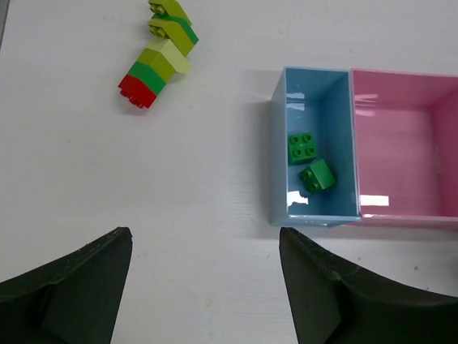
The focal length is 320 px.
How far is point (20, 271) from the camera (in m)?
0.35
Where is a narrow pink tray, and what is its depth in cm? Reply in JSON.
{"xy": [413, 118], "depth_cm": 41.4}
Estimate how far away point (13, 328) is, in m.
0.07
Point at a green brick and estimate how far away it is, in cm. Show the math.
Pixel: (316, 178)
Edges: (304, 184), (329, 170)
Size in pixels = √((329 - 304)² + (184 - 170)²) = 29 px
Actual size ≈ 3.3 cm
Distance from the camera = focal length × actual size / size in pixels = 320 × 3.3 / 29 = 36.4 cm
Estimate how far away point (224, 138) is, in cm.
39.5
